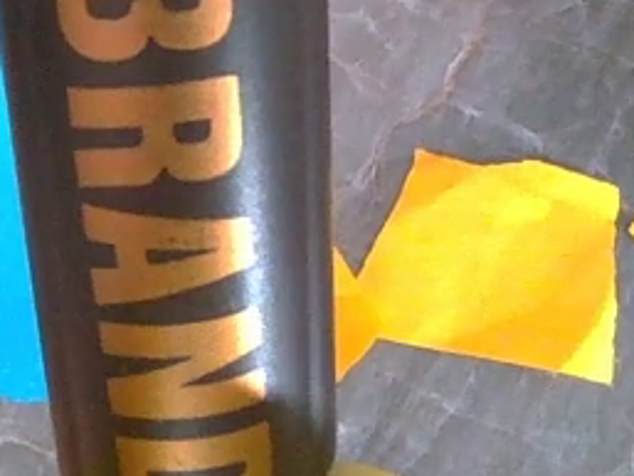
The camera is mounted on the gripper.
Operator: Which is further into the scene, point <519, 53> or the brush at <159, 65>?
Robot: point <519, 53>
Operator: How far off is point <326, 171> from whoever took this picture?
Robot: ~7.2 centimetres
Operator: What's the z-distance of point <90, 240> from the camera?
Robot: ~6.3 centimetres
